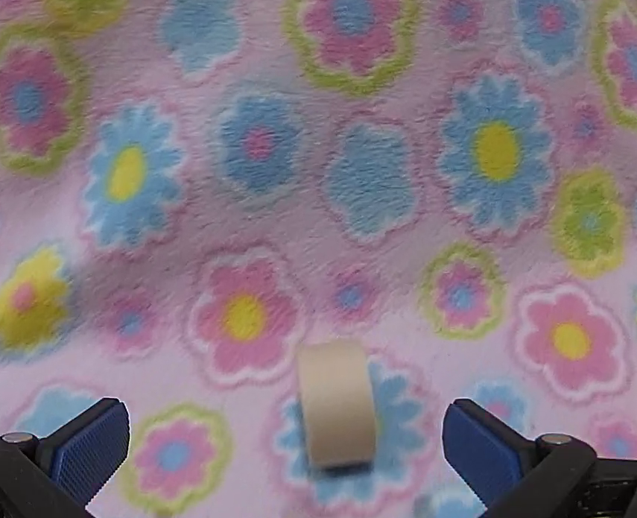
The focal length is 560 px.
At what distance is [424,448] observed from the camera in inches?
8.42

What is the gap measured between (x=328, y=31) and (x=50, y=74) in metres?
0.148

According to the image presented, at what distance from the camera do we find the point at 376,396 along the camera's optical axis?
240 millimetres

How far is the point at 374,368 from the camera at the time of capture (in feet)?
0.833

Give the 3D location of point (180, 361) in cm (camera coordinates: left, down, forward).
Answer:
(6.7, 5.0, 26.3)

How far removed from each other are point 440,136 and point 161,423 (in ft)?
0.634

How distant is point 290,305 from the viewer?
27.7cm

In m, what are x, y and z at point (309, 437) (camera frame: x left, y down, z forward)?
(0.003, 0.064, 0.191)

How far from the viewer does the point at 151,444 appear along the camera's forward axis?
22.5 cm

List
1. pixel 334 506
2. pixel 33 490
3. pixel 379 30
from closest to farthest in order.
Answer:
pixel 33 490 < pixel 334 506 < pixel 379 30

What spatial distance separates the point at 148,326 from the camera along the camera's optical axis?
0.892ft

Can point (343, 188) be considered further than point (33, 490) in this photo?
Yes

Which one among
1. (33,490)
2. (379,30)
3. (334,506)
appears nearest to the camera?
(33,490)

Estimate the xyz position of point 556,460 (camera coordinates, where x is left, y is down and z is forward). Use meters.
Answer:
(-0.044, 0.036, 0.089)

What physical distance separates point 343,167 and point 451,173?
5.5 cm

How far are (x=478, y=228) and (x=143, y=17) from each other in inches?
8.06

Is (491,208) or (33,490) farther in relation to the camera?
(491,208)

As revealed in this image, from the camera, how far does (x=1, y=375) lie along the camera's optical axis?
24.9cm

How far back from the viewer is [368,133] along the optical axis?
27.0 centimetres

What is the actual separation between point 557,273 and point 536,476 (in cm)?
21.6

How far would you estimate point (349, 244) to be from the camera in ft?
0.911

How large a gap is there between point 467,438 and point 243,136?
0.185 m

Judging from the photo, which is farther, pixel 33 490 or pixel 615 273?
pixel 615 273
